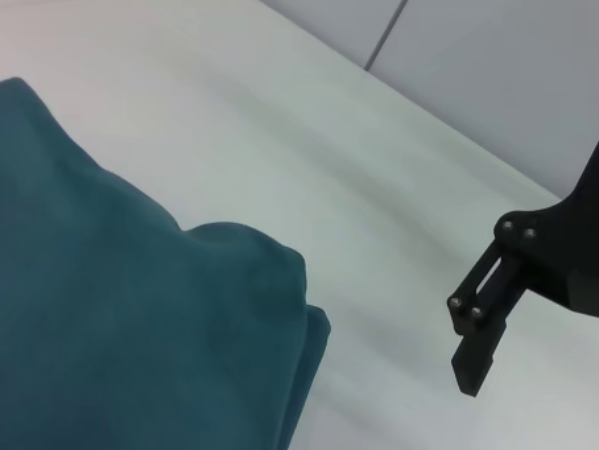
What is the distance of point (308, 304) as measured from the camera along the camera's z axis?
451 mm

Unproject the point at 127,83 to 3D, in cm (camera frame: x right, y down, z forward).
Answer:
(-12.0, -9.8, 56.9)

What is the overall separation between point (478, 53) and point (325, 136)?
0.776 ft

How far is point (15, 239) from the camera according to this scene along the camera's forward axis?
1.269 ft

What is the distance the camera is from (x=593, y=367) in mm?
554

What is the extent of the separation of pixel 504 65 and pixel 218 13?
0.933ft

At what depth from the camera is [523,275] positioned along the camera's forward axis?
340 millimetres

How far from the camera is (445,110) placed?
837 mm

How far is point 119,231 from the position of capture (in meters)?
0.426

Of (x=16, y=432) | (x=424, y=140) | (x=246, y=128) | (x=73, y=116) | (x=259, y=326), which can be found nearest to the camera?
(x=16, y=432)

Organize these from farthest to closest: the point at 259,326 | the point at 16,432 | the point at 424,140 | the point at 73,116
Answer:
the point at 424,140, the point at 73,116, the point at 259,326, the point at 16,432

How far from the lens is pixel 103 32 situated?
2.026 feet

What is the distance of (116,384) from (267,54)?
464mm

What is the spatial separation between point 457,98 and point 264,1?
0.753 ft

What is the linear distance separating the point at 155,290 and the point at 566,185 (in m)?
0.544

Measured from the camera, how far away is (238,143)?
57.4 cm

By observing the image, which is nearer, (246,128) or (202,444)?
(202,444)

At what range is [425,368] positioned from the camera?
45.8 cm

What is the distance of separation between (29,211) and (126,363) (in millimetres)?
104

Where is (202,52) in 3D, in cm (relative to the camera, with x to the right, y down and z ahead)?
(-8.1, -14.4, 67.9)

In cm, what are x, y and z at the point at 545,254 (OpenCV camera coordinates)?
(10.1, 1.2, 32.9)

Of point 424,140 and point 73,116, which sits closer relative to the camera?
point 73,116

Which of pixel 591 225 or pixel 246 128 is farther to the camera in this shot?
pixel 246 128
